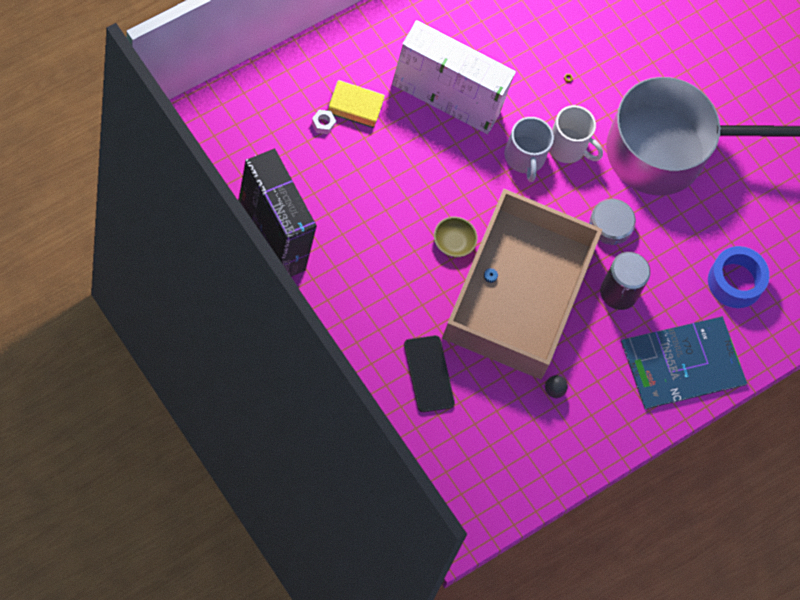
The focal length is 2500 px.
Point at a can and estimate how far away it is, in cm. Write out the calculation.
Location: (625, 280)
Edges: (607, 272), (642, 289)
Size in pixels = sqrt((642 - 607)**2 + (289 - 272)**2) = 39 px
Real size ~ 7.2 cm
Distance = focal length * real size / size in pixels = 2500 * 7.2 / 39 = 461.5 cm
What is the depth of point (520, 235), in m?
4.724
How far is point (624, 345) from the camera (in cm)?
465.6
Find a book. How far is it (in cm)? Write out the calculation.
Location: (683, 362)
Edges: (632, 374), (735, 350)
Size in pixels = sqrt((735 - 632)**2 + (374 - 350)**2) = 106 px
Real size ~ 20.7 cm
Distance = focal length * real size / size in pixels = 2500 * 20.7 / 106 = 488.2 cm
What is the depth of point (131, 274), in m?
5.051
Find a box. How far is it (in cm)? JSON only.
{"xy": [278, 210], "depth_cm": 445.8}
